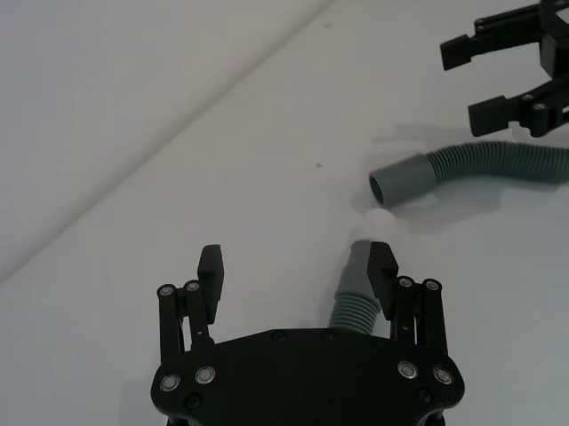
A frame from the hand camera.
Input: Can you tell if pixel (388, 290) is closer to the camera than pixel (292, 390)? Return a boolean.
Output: False
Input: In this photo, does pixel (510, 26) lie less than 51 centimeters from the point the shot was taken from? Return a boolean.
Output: True
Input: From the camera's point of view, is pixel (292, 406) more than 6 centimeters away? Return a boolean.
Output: True
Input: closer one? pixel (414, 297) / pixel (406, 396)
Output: pixel (406, 396)
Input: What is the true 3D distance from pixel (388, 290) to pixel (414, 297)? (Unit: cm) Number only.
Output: 1.1
